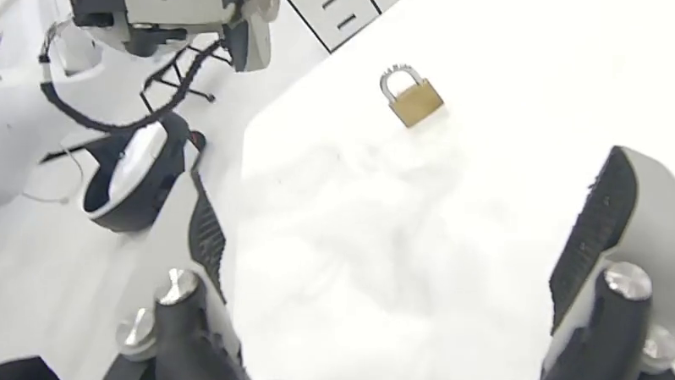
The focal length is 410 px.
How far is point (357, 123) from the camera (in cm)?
46.2
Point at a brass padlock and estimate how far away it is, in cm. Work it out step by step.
Location: (419, 101)
Opposite edges: (390, 106), (425, 79)
Size in pixels = sqrt((425 - 390)^2 + (106 - 79)^2) = 44 px
True size: about 4.0 cm
Depth = focal length * true size / size in pixels = 410 * 4.0 / 44 = 37.3 cm
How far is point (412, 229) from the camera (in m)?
0.318
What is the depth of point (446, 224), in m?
0.301
